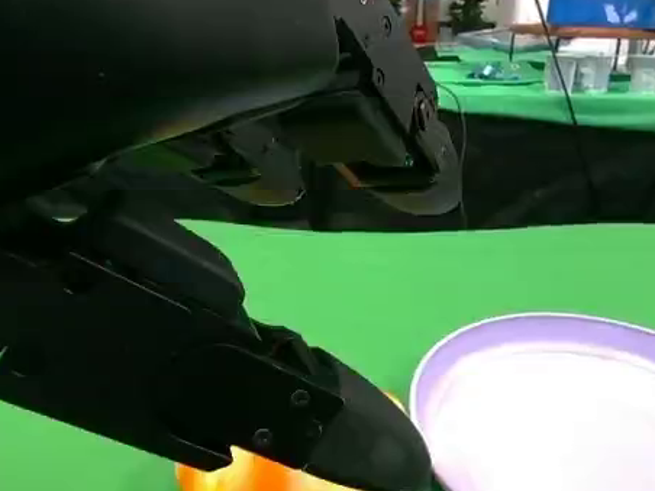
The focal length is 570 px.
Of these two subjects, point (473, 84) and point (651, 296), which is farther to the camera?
point (473, 84)

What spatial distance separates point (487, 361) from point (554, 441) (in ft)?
0.218

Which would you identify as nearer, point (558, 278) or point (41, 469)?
point (41, 469)

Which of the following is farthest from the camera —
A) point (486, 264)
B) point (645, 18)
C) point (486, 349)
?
point (645, 18)

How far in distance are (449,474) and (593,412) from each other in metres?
0.098

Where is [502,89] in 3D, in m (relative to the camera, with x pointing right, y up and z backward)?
(0.285, 0.257, -0.918)

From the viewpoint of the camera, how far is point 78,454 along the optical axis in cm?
28.8

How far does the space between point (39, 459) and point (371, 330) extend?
21.0 centimetres

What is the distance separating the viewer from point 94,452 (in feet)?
0.947

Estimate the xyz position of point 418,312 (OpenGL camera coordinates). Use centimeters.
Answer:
(6.7, -4.9, -42.0)

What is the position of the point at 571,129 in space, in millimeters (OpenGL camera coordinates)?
(392, 187, -897)

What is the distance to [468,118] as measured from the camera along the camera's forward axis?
2.909 feet

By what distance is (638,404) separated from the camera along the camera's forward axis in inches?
12.22

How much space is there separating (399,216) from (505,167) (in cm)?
19.0

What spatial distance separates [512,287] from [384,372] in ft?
0.525

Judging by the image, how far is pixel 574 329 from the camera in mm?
359

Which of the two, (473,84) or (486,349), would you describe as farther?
(473,84)

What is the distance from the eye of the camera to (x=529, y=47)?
132.7cm

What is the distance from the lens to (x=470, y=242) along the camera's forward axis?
54.4 cm

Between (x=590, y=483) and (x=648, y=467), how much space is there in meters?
0.033

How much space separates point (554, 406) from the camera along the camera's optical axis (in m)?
0.312

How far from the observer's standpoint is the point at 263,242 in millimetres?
548

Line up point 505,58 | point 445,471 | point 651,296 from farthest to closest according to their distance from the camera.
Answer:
1. point 505,58
2. point 651,296
3. point 445,471
